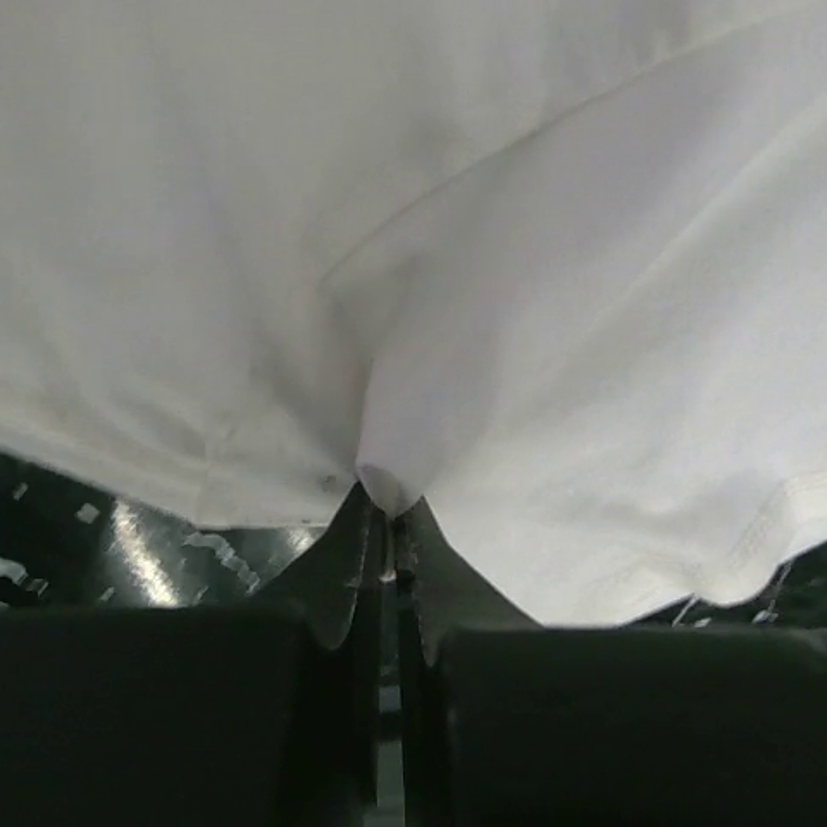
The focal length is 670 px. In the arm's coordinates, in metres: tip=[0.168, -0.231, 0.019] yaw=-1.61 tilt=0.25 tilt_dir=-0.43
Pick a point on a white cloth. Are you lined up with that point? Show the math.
White cloth: pixel (588, 274)
Going straight down, the gripper lands at: (389, 482)
Offset right in the image ≈ 0.037 m
Offset up in the image ≈ 0.051 m
Image right, in the arm's axes = (cos(yaw), sin(yaw)) = (cos(-1.61), sin(-1.61)) = (-0.039, -0.999)
Image up, in the arm's axes = (-sin(yaw), cos(yaw)) = (0.999, -0.039)
Move = offset right * image right + offset up * image up = 0.037 * (-0.039, -0.999) + 0.051 * (0.999, -0.039) = (0.050, -0.039) m
Goal = tip + move = (0.168, -0.231) + (0.050, -0.039) = (0.218, -0.270) m
Length of the move = sqrt(0.050^2 + (-0.039)^2) = 0.063 m
Lined up (within 0.02 m)? 0.063 >= 0.02, so no
